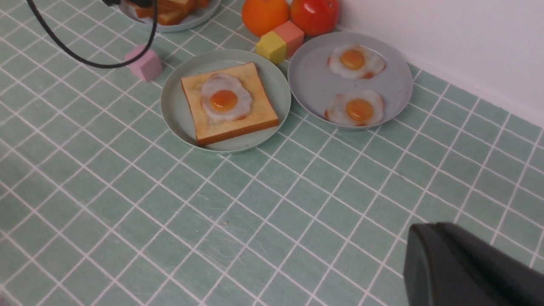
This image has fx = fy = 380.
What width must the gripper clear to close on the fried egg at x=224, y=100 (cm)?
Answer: 7.0 cm
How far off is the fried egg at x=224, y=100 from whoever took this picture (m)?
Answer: 0.553 m
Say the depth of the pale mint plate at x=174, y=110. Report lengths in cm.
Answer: 57.4 cm
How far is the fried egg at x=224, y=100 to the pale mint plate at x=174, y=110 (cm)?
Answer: 8.1 cm
